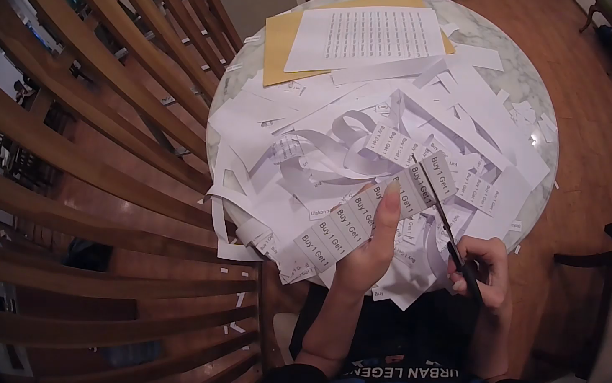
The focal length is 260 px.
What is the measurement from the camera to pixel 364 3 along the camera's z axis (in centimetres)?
47.3

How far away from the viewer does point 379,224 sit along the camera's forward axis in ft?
0.658

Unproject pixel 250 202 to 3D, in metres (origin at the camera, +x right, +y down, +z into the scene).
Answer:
(-0.084, 0.017, 0.386)

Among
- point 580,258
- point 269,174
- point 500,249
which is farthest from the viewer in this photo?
point 580,258

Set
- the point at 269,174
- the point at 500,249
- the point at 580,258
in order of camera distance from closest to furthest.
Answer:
the point at 500,249, the point at 269,174, the point at 580,258

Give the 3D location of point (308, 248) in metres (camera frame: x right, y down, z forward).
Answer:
(0.001, 0.045, 0.203)

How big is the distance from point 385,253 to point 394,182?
0.060 metres

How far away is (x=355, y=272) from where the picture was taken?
216 mm

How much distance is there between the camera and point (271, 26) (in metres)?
0.514

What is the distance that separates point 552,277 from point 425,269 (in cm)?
101.7

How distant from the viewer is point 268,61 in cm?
47.5

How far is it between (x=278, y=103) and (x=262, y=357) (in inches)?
37.45

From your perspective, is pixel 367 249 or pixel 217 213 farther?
pixel 217 213

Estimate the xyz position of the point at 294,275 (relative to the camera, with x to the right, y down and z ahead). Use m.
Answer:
(-0.018, 0.116, 0.348)

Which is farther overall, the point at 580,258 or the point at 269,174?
the point at 580,258

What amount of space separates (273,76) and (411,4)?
14.22 inches

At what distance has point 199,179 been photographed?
678 mm

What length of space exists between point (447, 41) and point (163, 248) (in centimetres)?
79.0

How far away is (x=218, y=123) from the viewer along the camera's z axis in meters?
0.461

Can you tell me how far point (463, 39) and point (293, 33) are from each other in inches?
14.27

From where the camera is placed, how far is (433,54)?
38.7 centimetres

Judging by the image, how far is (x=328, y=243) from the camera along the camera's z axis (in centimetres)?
20.5
